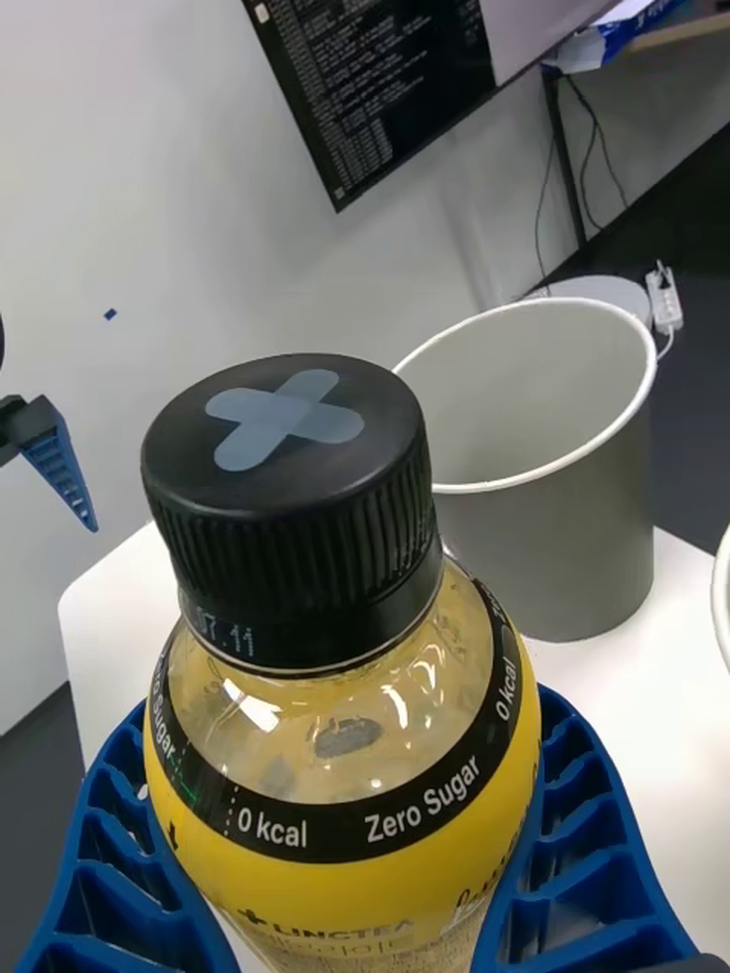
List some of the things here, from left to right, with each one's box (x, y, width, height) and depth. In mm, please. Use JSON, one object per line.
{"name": "black monitor", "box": [243, 0, 370, 211], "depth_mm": 1406}
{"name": "gray paper cup", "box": [395, 298, 262, 344], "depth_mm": 553}
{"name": "white power strip", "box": [646, 261, 38, 73], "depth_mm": 2028}

